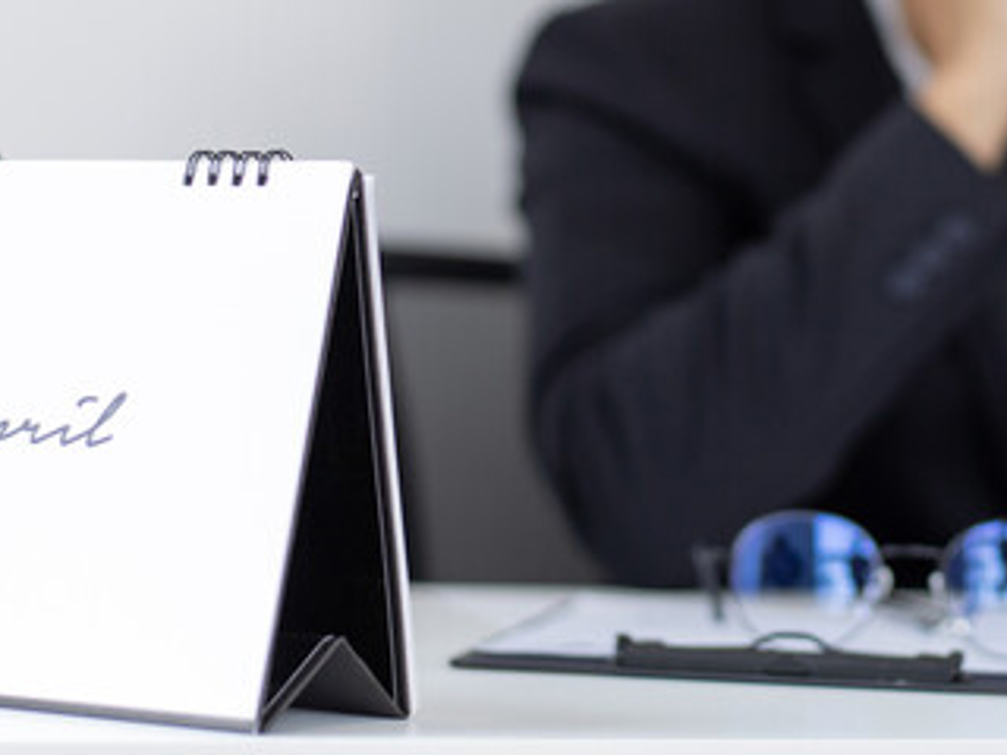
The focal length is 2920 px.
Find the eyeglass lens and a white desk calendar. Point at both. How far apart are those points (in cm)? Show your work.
Eyeglass lens: pixel (807, 574), depth ≈ 115.5 cm
White desk calendar: pixel (73, 441), depth ≈ 81.3 cm
Gap across the image ≈ 22.5 cm
Depth gap = 115.5 - 81.3 = 34.2 cm
Distance = sqrt(gap across the image^2 + depth gap^2) = sqrt(22.5^2 + 34.2^2) = 40.9 cm
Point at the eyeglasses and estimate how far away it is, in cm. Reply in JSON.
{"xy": [857, 580], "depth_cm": 114.0}
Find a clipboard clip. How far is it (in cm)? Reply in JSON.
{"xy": [788, 662], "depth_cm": 92.8}
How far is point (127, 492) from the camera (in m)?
0.80
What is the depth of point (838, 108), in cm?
156.1
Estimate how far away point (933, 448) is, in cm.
152.9
